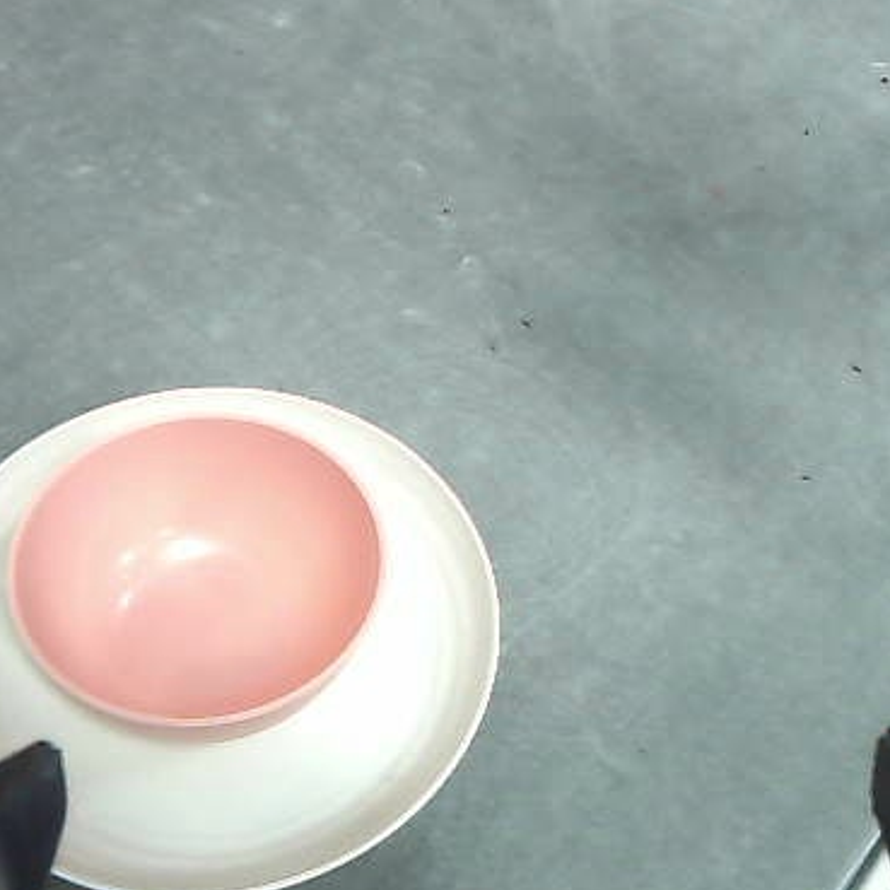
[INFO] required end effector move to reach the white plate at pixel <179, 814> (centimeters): left by 9.8 / down by 15.1 / forward by 19.7
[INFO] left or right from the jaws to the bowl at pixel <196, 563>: left
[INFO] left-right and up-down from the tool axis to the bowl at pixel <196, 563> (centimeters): left by 10.6 / down by 9.6
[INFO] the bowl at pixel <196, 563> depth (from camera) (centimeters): 41.5
